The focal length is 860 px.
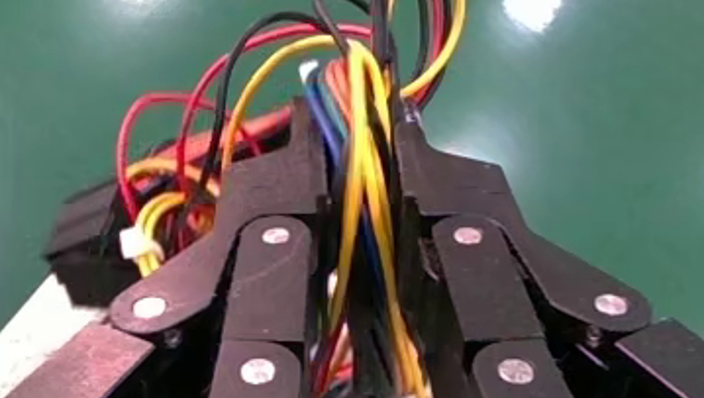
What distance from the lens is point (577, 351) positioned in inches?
4.15

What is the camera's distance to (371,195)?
145 mm

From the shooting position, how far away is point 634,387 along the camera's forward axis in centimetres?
9.9

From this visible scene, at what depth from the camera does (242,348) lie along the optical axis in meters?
0.094

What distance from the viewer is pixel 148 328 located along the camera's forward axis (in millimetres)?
98

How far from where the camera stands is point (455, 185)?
132mm

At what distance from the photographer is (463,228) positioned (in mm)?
119
